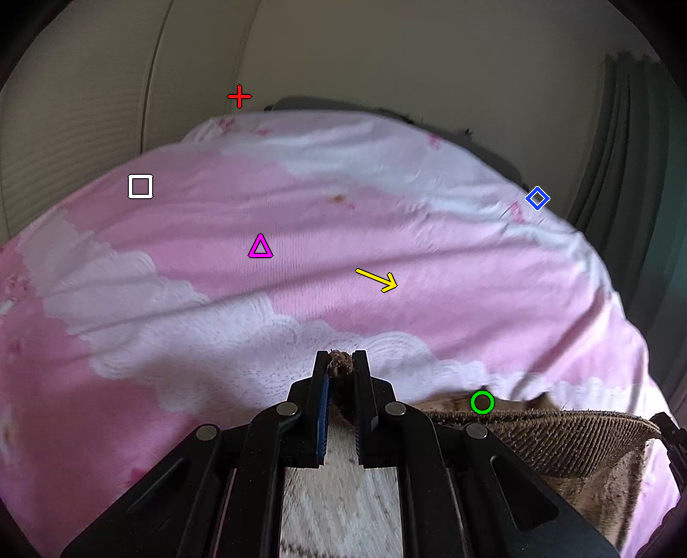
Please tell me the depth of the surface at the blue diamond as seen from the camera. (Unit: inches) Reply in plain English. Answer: 65.4 inches, roughly.
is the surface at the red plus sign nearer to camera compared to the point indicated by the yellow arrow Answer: Nope.
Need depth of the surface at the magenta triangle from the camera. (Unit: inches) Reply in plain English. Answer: It's 11.3 inches away.
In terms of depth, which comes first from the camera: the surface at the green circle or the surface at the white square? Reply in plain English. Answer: Closer: the surface at the green circle
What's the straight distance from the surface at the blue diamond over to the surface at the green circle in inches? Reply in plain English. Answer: Best guess: 90.8 inches.
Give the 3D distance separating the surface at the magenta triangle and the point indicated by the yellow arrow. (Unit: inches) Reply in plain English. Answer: It's about 6.1 inches.
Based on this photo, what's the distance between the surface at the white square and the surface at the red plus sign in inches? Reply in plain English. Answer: Looks like 74.0 inches.
